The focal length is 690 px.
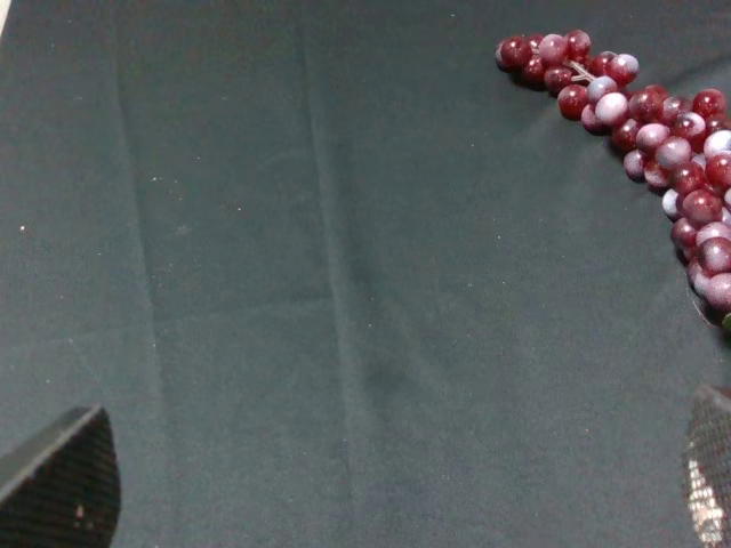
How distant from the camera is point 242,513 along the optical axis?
335mm

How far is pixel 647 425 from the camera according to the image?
0.350m

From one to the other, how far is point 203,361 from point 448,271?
145 millimetres

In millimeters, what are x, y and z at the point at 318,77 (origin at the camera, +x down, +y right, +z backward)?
(-134, -33, -484)

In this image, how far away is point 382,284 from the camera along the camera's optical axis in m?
0.397

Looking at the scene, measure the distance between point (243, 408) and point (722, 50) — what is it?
0.396 m

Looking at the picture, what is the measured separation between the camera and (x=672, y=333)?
0.374 m

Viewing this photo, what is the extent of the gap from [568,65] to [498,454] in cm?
25.3

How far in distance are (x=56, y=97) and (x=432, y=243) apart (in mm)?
283

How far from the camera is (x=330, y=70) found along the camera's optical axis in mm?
487

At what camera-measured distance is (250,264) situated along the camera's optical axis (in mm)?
408

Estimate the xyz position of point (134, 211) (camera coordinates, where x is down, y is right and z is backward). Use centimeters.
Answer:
(-3.6, -14.2, -43.1)

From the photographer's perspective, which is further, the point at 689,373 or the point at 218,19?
the point at 218,19

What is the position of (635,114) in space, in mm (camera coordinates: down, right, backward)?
(-92, 160, -415)

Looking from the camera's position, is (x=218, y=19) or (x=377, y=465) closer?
(x=377, y=465)

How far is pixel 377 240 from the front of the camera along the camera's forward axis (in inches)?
16.23

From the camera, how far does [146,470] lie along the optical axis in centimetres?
34.7

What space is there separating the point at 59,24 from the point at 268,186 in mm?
229

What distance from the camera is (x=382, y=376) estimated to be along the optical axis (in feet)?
1.209

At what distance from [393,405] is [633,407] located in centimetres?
12.1
